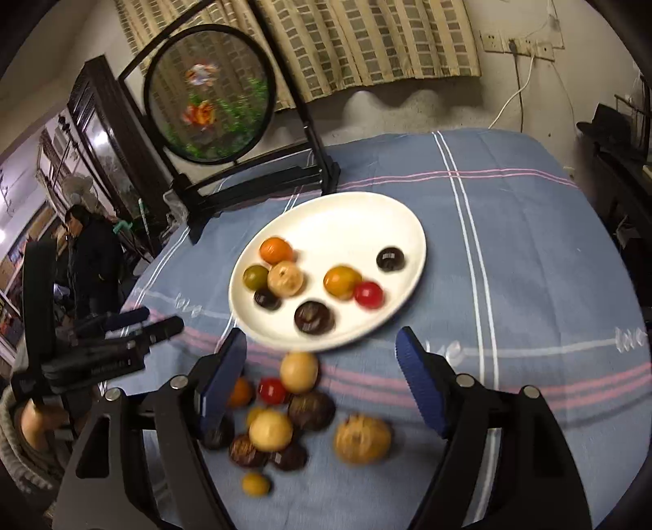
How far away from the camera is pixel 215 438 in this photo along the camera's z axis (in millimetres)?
197

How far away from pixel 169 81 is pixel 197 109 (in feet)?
0.308

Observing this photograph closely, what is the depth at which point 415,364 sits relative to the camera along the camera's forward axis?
0.091 m

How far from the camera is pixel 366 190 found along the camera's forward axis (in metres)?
0.407

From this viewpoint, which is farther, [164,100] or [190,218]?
[190,218]

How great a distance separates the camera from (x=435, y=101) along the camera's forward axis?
76.0 centimetres

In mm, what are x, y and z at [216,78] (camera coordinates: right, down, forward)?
(-188, -331, 319)

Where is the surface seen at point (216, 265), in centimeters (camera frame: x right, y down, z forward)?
(-18.9, -0.1, 41.9)

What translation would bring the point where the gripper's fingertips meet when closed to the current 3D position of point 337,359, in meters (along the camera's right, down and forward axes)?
(0.014, 0.057, 0.110)

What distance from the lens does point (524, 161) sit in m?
0.303

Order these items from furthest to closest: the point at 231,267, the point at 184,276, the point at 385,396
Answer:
the point at 184,276 → the point at 231,267 → the point at 385,396

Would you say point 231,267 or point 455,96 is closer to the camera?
point 231,267

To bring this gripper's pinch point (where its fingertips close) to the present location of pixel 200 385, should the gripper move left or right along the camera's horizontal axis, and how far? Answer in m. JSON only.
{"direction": "left", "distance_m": 0.044}

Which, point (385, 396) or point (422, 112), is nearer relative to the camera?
point (385, 396)

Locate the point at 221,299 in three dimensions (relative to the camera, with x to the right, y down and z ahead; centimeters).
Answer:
(-15.6, 5.1, 36.2)

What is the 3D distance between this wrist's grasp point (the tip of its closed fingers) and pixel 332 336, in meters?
0.121

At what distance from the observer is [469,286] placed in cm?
22.8

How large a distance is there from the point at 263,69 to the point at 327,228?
0.292 m

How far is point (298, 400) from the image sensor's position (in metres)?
0.205

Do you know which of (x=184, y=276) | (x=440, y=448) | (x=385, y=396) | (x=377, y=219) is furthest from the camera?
(x=184, y=276)

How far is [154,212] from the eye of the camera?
134.4 cm

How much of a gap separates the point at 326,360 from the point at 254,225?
0.313 m

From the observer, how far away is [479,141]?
38.0 centimetres

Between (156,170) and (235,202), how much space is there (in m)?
1.285

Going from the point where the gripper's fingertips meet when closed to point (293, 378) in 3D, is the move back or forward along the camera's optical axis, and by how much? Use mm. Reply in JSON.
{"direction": "forward", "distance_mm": 84}

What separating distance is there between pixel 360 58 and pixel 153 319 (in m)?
0.979

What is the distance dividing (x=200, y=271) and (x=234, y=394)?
0.283m
